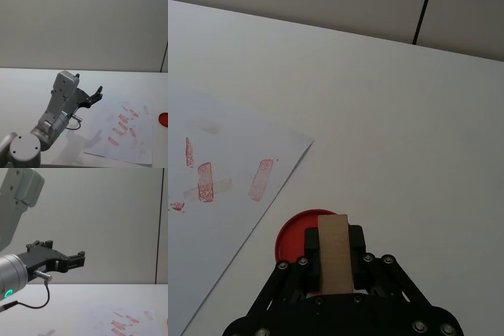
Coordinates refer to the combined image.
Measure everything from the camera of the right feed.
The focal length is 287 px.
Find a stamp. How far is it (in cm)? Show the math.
Position in the image: (333, 252)
Edge pixels: (320, 254), (350, 253)
Apparent size = √((350 − 320)² + (254 − 253)²) = 30 px
Actual size ≈ 1.6 cm
Distance = focal length × actual size ÷ apparent size = 287 × 1.6 ÷ 30 = 15.3 cm
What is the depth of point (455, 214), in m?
0.25
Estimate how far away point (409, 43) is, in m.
0.37
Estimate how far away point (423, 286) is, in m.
0.22
